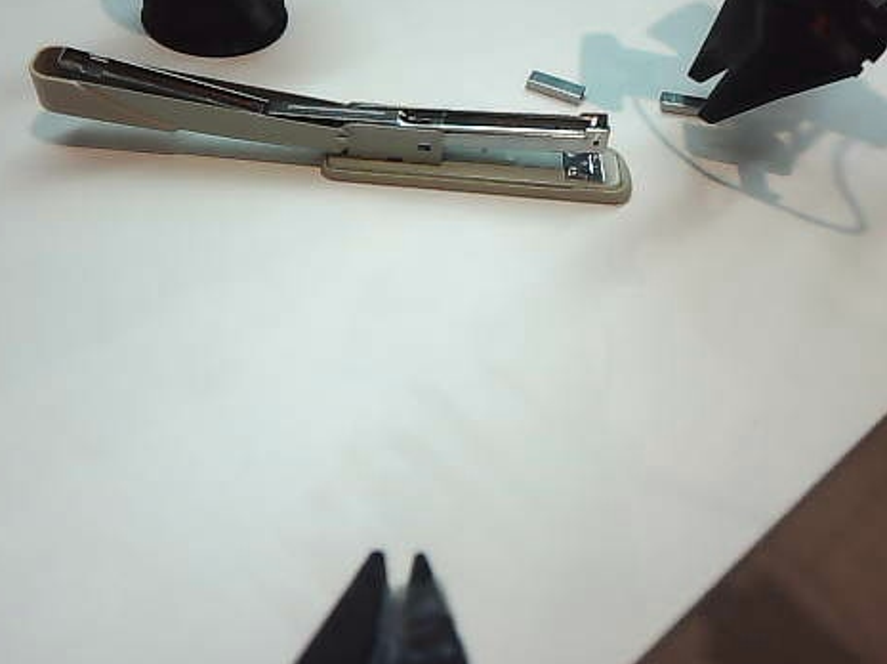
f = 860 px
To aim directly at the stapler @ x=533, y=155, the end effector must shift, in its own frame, down.
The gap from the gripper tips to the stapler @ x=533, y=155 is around 36.6 cm.
